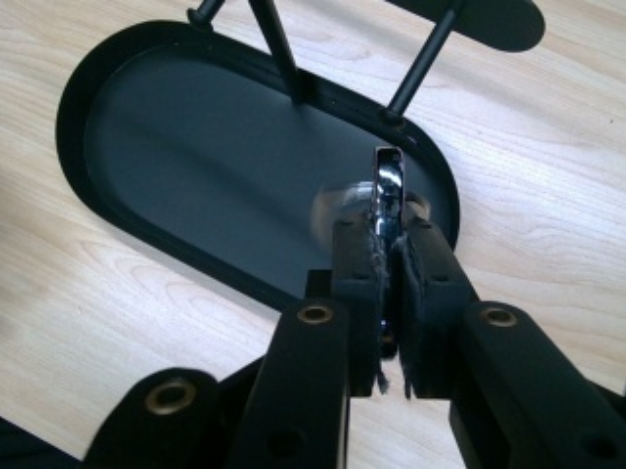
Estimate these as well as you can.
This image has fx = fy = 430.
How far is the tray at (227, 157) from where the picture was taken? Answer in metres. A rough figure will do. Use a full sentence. The tray at (227, 157) has a depth from the camera of 0.33 m.
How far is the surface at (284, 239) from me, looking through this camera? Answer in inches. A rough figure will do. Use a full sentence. From the lens, the surface at (284, 239) is about 12 in away.
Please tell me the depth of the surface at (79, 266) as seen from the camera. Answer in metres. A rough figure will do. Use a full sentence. The camera sees the surface at (79, 266) at a depth of 0.33 m.
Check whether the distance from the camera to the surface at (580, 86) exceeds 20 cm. Yes.
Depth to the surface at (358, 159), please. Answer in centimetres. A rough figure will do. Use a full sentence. The range from the camera to the surface at (358, 159) is 31 cm.
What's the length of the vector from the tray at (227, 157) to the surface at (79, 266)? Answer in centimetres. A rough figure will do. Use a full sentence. As the crow flies, the tray at (227, 157) to the surface at (79, 266) is 14 cm.
